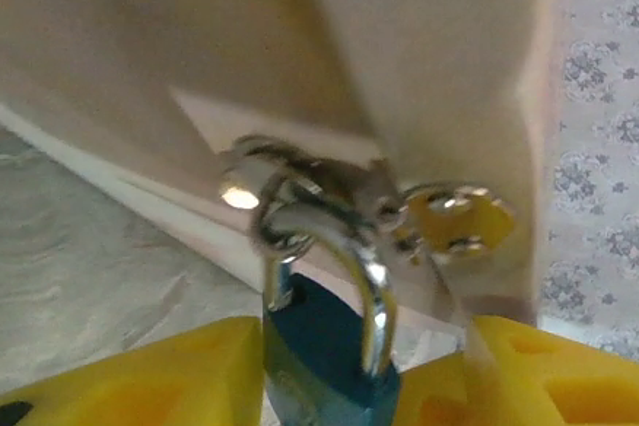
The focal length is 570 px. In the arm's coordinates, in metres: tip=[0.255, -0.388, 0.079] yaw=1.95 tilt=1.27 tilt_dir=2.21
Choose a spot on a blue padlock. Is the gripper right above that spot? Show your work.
Blue padlock: at (328, 365)
Going straight down, the gripper lands at: (71, 292)
Offset right in the image ≈ -0.013 m, after correcting for the viewing angle (in raw pixels, the point is right of the landing spot)
Offset up in the image ≈ 0.005 m, after correcting for the viewing angle (in raw pixels, the point is below the landing spot)
Image right, in the arm's axes = (cos(yaw), sin(yaw)) = (cos(1.95), sin(1.95)) = (-0.370, 0.929)
Image up, in the arm's axes = (-sin(yaw), cos(yaw)) = (-0.929, -0.370)
Move = offset right * image right + offset up * image up = -0.013 * (-0.370, 0.929) + 0.005 * (-0.929, -0.370) = (0.000, -0.014) m
New position = tip + move = (0.255, -0.388) + (0.000, -0.014) = (0.255, -0.402) m
Distance to move = sqrt(0.000^2 + (-0.014)^2) = 0.014 m
Lined up (within 0.02 m)? 0.014 < 0.02, so yes
